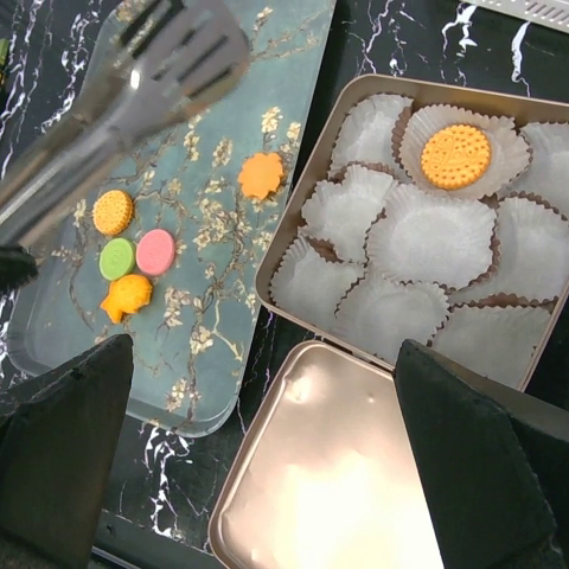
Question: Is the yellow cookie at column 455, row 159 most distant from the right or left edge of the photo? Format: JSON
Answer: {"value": "left"}

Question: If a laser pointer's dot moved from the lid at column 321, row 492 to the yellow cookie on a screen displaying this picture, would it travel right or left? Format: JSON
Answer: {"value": "right"}

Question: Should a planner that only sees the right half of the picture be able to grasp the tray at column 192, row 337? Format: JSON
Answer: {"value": "no"}

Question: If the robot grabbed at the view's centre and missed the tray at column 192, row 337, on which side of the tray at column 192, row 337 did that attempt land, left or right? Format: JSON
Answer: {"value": "right"}

